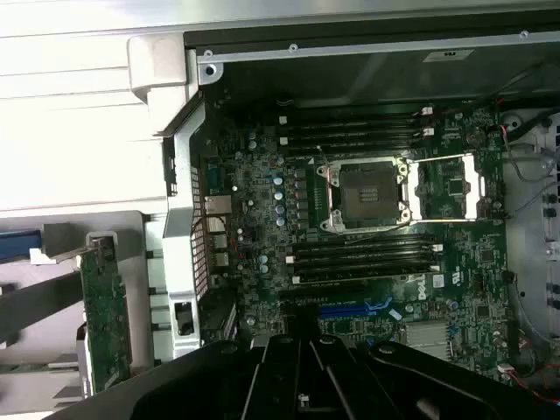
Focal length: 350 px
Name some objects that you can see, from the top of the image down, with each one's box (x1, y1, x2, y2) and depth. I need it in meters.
green motherboard: [200, 103, 518, 380], 0.352 m
green circuit board: [200, 109, 511, 380], 0.350 m
green circuit board: [80, 243, 131, 394], 0.311 m
blue plastic part: [319, 296, 392, 319], 0.349 m

